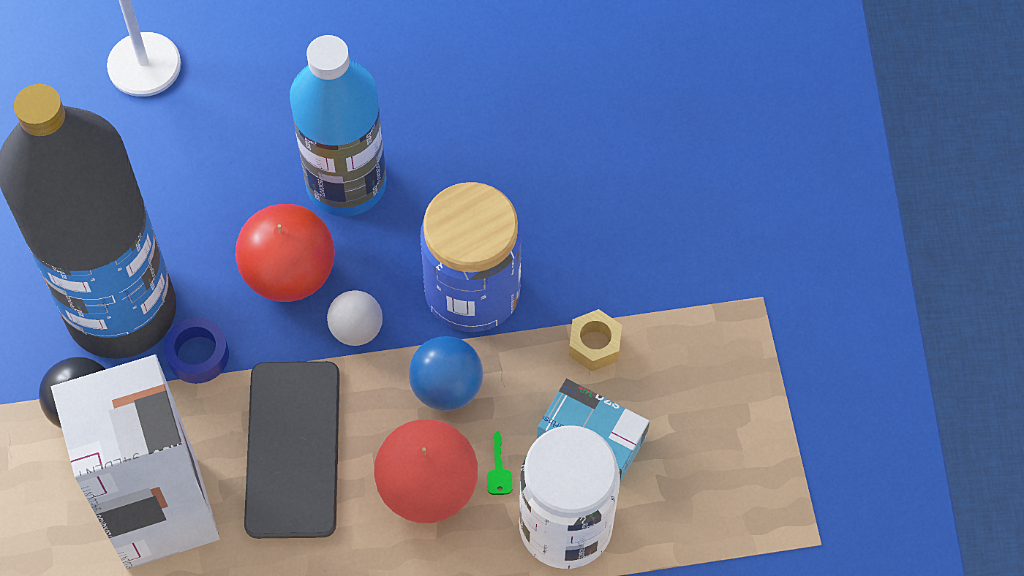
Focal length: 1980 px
Tell me the distance from the camera to the box seen at x=598, y=419. No need to be exact. Write numbers in words.

One hundred forty-eight centimetres

Next: the surface at x=1014, y=203 or the ball seen at x=445, y=373, which is closer to the camera?

The ball seen at x=445, y=373

what is distance between the phone seen at x=292, y=450 and the box seen at x=598, y=419
No need to be exact. Write numbers in words.

Twenty-three centimetres

what depth is the jar seen at x=471, y=256 at
No need to be exact. Write numbers in words.

One hundred forty-four centimetres

